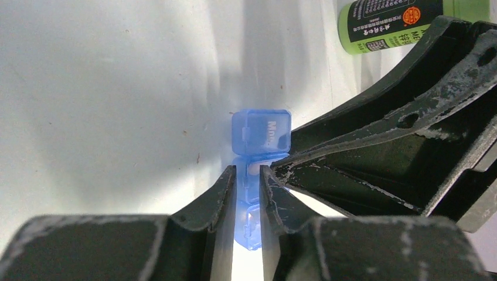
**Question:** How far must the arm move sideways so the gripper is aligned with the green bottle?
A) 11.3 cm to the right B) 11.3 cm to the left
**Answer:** A

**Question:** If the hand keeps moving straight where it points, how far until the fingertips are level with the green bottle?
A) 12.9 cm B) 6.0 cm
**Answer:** A

